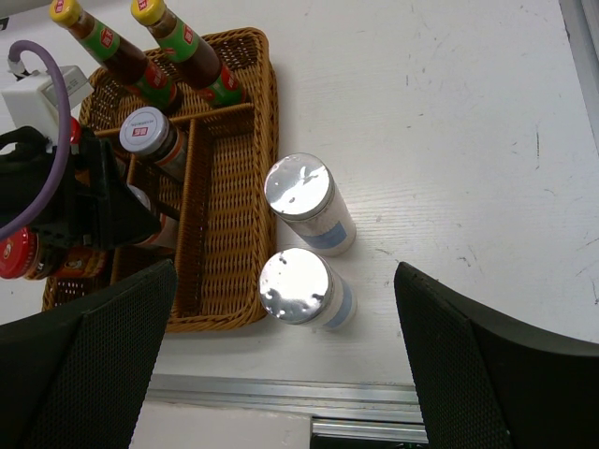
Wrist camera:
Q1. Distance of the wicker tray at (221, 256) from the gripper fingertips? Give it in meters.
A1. 0.326 m

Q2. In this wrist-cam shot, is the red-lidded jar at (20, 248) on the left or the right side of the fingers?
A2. Left

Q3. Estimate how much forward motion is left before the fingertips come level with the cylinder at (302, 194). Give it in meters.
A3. 0.131 m

